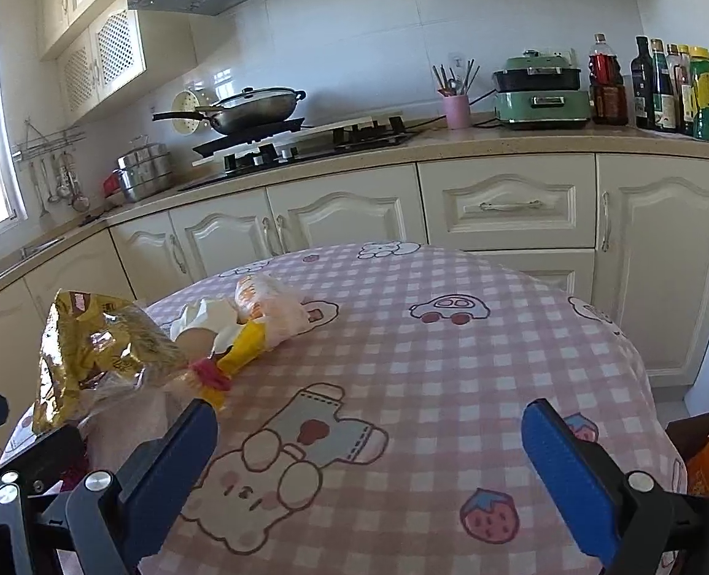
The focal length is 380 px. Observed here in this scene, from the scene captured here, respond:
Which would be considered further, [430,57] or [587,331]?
[430,57]

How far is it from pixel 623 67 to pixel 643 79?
0.36m

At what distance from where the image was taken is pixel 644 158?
1.990 feet

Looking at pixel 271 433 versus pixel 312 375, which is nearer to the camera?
pixel 271 433

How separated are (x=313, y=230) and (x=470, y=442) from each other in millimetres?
838

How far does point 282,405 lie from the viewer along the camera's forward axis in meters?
0.25

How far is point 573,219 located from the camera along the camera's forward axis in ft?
2.41

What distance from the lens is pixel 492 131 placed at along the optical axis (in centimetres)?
88.1

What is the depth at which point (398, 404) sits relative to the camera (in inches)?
9.10

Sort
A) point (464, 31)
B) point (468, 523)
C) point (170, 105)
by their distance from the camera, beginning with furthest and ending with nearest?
point (170, 105) > point (464, 31) > point (468, 523)

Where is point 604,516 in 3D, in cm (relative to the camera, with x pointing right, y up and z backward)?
(5.5, -5.1, -5.9)

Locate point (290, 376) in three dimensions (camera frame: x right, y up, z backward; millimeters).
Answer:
(-49, -68, -283)

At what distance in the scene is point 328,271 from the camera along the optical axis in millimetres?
453

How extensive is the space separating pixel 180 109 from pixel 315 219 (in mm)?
1158

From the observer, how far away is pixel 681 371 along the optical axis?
0.75 m

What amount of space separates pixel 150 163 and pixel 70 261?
621 millimetres

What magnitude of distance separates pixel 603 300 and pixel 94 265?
1669mm

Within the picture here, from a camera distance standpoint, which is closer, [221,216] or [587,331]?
[587,331]

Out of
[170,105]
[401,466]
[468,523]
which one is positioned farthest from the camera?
[170,105]

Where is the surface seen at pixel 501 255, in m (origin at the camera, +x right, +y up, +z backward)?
(0.339, 0.076, -0.833)

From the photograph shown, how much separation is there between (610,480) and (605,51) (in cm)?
123.4

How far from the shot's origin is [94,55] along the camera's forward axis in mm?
1223

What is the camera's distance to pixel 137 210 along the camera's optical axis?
117.1cm
